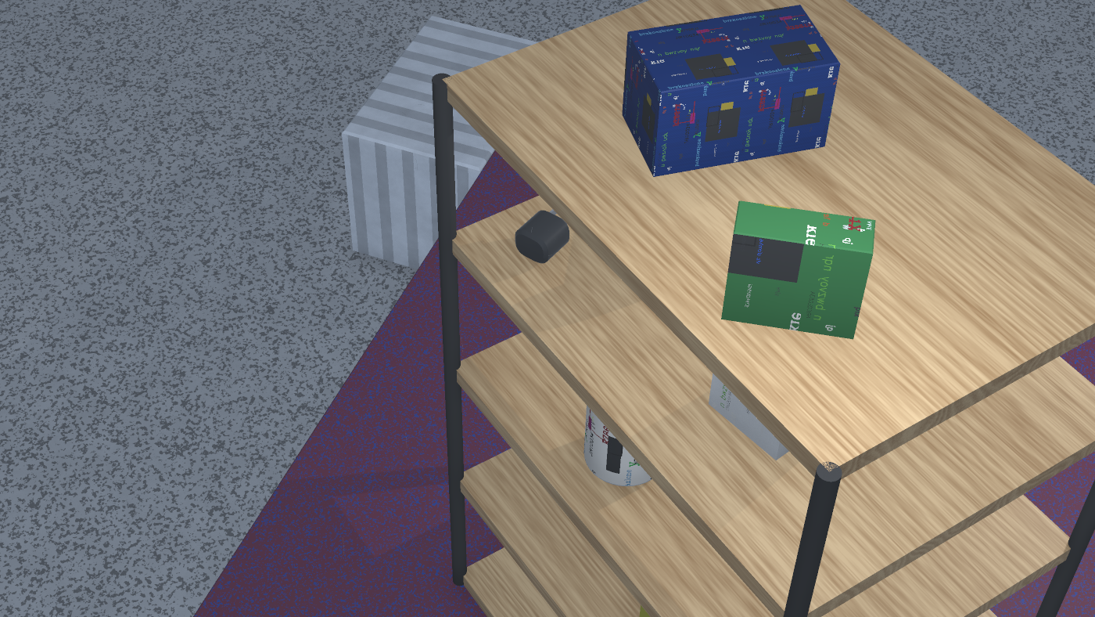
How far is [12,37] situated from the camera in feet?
10.99

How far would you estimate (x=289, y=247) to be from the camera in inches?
114.85

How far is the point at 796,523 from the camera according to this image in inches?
41.17

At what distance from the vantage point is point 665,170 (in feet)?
3.46

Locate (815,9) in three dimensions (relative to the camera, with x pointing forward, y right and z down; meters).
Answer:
(1.194, 0.203, -0.226)

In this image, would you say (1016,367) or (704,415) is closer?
(1016,367)

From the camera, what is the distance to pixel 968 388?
3.049 feet

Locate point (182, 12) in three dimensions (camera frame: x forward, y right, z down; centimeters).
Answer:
(342.6, -79.2, -64.3)

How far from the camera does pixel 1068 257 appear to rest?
1010 millimetres

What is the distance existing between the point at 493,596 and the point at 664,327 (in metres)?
0.48

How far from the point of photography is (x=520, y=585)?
5.081 ft

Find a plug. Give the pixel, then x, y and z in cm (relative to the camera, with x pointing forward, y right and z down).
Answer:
(542, 236), at (119.6, -0.4, -5.4)

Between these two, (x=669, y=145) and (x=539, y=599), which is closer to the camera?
(x=669, y=145)

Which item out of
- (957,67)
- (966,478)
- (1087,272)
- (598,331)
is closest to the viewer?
(1087,272)

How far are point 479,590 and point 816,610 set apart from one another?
1.961 feet

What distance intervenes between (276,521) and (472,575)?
0.22m

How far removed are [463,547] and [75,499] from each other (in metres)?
1.19

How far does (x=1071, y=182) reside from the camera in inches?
41.74
